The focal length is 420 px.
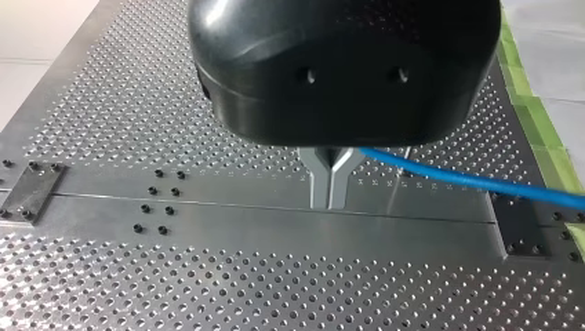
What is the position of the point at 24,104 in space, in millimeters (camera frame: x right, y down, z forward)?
(-432, -118, 665)

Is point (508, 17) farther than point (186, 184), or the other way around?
point (508, 17)

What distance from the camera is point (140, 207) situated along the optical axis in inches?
21.22

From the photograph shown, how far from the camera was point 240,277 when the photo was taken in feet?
1.58

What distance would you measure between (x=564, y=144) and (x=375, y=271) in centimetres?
37.9

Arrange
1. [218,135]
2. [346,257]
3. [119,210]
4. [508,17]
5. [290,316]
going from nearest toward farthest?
[290,316] → [346,257] → [119,210] → [218,135] → [508,17]

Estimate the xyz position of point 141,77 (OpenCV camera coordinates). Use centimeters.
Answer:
(-26.5, -17.1, 71.5)

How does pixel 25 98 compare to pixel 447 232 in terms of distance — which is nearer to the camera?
pixel 447 232

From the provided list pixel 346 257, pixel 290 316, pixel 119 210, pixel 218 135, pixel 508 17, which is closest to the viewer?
pixel 290 316

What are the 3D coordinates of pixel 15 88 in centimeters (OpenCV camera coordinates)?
(-49.6, -15.8, 73.9)

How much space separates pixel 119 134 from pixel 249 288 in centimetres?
32.3

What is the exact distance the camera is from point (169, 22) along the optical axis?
0.83m

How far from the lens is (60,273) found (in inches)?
18.90

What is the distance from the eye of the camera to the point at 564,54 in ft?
2.67

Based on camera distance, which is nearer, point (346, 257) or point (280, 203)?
point (346, 257)

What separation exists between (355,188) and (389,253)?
0.10 meters

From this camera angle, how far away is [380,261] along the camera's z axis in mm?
497

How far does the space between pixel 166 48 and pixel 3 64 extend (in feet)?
1.05

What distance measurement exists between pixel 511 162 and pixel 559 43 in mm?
399

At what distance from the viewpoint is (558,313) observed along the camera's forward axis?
18.05 inches

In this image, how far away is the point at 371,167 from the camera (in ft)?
1.95

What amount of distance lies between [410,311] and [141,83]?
549mm

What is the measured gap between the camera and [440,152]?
616 millimetres
